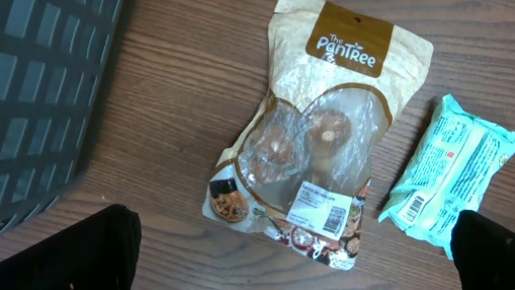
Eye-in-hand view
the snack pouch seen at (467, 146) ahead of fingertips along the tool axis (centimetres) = 16.9
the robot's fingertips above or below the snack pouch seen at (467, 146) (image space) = below
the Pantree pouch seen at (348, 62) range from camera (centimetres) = 28.4
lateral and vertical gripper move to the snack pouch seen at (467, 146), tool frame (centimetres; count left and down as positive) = (-15.2, 8.2)
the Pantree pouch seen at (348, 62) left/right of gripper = right
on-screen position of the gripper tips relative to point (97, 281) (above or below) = above
